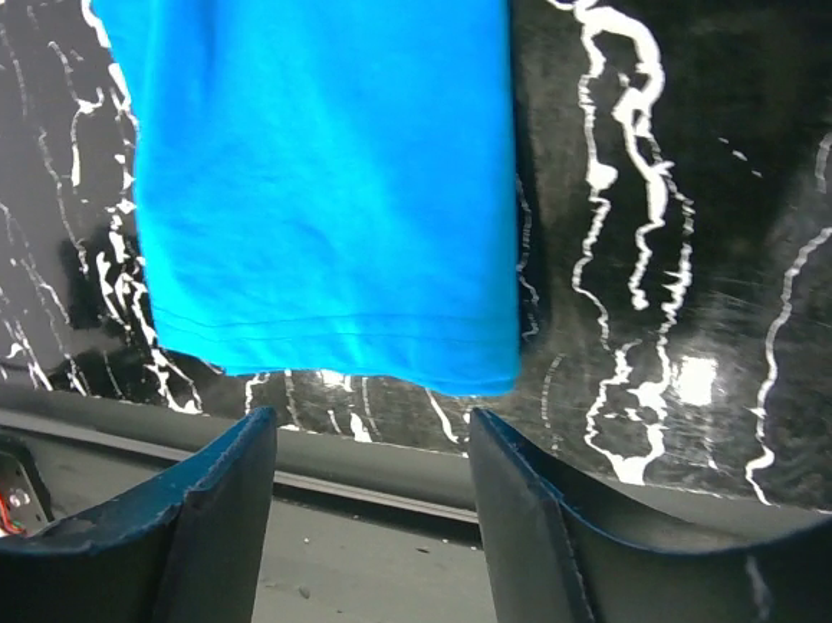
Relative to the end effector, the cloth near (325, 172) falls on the left.
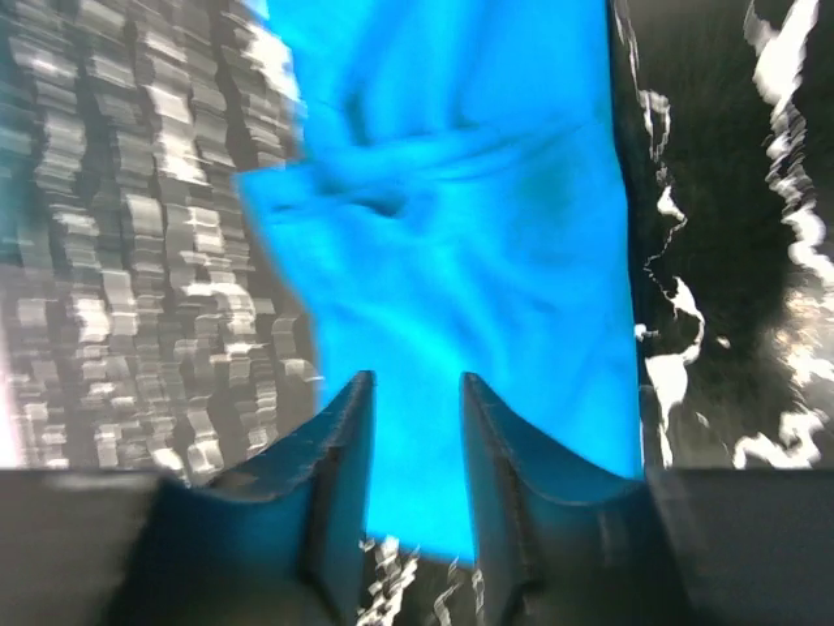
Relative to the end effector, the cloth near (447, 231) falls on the right.
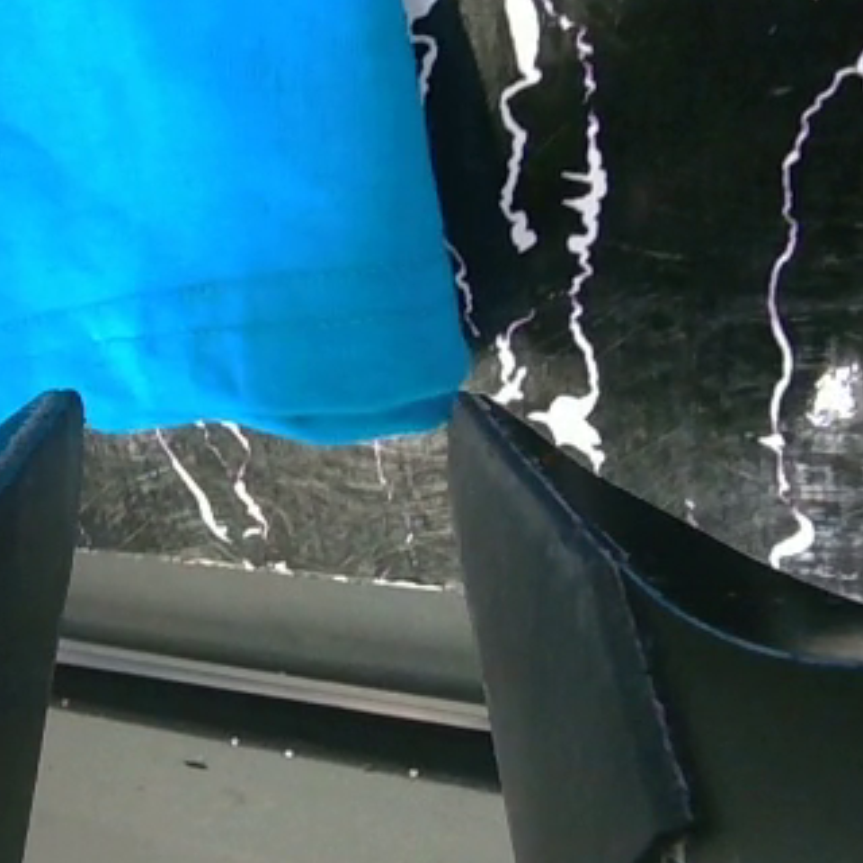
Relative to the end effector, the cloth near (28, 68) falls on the left.
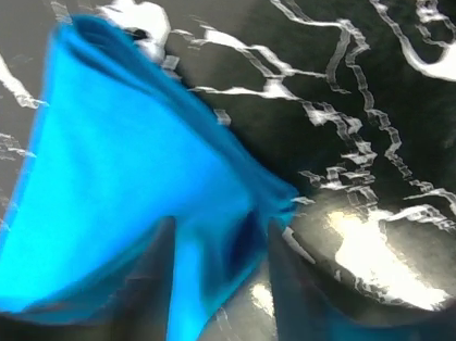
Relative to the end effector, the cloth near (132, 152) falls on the left.
